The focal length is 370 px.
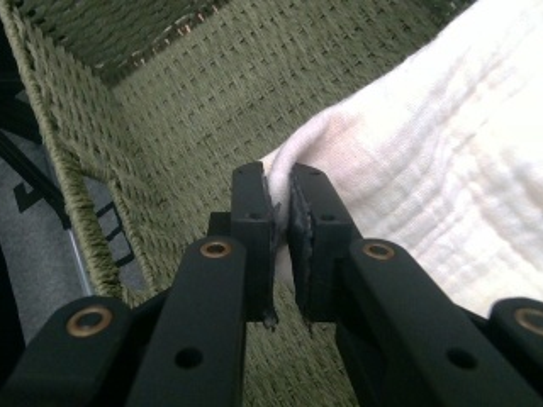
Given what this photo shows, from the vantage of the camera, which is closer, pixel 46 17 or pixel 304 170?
pixel 304 170

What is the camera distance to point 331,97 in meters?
0.28

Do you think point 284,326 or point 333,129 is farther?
point 284,326

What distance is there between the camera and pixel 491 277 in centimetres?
16.9

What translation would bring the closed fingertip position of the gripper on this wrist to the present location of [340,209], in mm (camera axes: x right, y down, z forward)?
(13, -1, -22)

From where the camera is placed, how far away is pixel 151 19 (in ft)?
1.03

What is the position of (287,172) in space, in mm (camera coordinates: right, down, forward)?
(5, -10, 123)

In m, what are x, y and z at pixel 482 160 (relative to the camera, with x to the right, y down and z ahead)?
(0.096, -0.020, 0.173)

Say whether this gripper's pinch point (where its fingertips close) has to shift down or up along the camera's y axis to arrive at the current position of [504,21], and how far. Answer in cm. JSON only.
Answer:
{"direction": "up", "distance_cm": 8.3}

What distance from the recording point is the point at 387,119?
0.16m

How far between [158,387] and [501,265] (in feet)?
0.56

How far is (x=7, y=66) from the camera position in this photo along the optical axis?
39.63 inches

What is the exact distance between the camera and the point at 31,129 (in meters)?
1.04

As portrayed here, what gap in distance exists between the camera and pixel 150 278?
21.5cm

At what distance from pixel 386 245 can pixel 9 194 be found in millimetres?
1389

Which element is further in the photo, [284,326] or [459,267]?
[284,326]

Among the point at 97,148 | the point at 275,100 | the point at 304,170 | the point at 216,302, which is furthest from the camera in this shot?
the point at 275,100

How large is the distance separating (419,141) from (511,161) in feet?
0.14

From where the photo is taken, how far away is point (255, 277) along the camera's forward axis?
3.44 inches

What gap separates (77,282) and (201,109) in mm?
921

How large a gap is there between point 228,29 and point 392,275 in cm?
30.2

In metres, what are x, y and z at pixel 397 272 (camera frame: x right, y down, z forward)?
(0.024, 0.013, 0.071)

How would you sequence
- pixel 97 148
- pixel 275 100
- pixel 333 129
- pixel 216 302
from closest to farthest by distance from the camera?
pixel 216 302, pixel 333 129, pixel 97 148, pixel 275 100

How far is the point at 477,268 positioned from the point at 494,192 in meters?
0.04

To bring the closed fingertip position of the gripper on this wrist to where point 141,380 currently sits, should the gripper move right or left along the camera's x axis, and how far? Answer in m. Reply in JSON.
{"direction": "left", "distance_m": 0.021}

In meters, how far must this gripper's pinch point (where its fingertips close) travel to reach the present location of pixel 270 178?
0.01

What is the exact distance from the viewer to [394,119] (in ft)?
0.54
